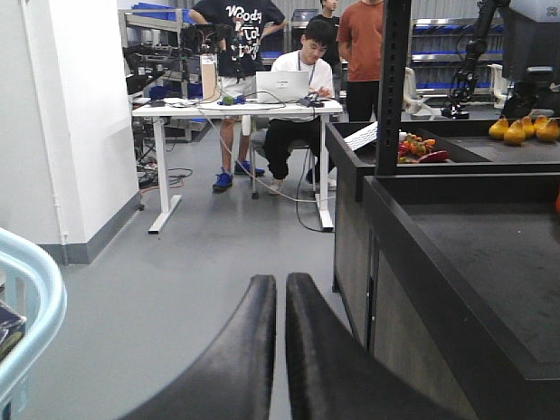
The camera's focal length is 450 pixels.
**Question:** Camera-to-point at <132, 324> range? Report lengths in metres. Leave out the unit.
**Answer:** 1.79

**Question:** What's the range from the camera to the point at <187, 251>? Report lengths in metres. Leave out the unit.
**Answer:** 2.42

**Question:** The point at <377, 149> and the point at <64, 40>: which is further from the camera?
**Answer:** point at <64, 40>

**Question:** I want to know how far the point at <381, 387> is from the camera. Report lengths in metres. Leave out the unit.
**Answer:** 0.07

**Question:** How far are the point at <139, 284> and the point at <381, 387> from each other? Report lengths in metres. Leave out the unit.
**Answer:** 2.15

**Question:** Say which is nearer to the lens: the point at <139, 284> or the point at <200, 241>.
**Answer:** point at <139, 284>

